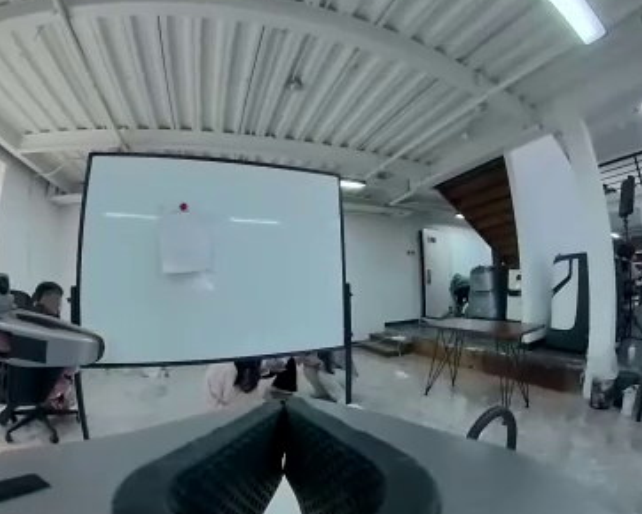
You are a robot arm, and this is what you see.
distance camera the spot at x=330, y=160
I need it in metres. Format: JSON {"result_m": 3.51}
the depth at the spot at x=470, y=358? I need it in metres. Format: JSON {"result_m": 3.19}
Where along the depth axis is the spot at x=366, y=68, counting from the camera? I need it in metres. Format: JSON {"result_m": 2.06}
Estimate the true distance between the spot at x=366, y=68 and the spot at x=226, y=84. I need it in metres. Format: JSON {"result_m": 1.23}
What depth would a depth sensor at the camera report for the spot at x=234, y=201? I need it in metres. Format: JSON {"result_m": 1.15}
